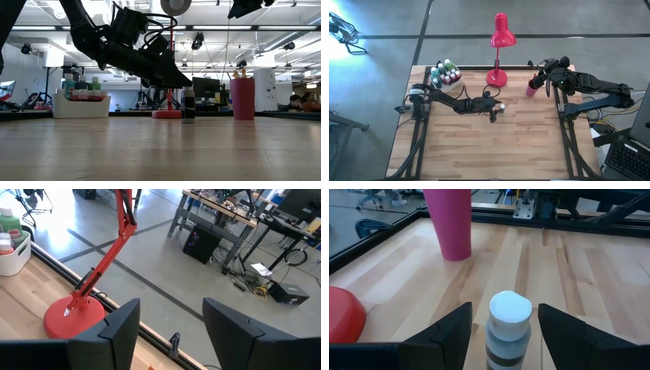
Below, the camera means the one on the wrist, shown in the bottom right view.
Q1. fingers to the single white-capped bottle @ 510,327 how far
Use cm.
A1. 1.6

